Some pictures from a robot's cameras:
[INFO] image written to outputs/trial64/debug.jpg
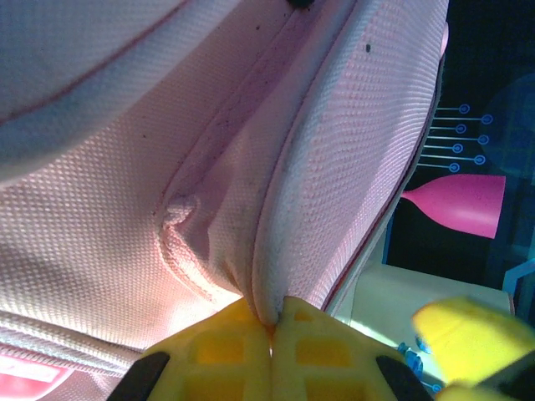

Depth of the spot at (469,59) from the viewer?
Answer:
0.599 m
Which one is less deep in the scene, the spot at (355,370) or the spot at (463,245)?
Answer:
The spot at (355,370)
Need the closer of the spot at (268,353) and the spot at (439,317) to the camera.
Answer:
The spot at (268,353)
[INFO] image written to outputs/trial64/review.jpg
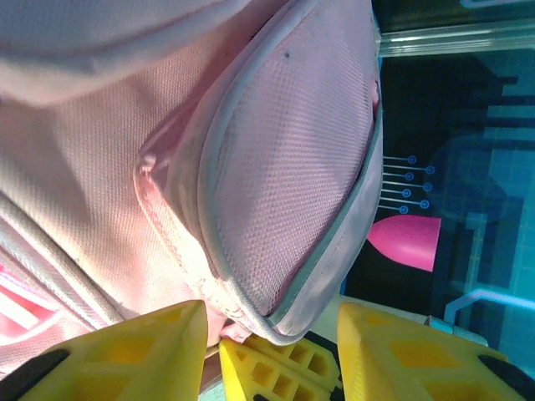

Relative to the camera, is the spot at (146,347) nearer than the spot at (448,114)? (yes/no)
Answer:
Yes
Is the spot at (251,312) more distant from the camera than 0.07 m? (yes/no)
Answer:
Yes
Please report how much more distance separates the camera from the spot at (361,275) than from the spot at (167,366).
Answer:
0.681 m
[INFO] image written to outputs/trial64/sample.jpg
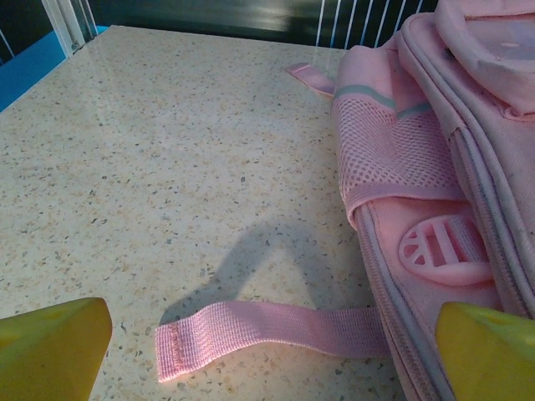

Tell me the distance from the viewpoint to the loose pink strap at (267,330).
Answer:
0.160 m
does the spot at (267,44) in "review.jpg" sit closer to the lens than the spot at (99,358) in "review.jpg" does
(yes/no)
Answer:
No
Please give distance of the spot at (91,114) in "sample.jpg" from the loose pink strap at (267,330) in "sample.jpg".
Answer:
0.241 m
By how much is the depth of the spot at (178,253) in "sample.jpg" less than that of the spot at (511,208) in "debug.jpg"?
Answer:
0.385 m
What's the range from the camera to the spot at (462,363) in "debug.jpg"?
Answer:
0.183 m
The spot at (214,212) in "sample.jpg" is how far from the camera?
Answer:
0.214 m
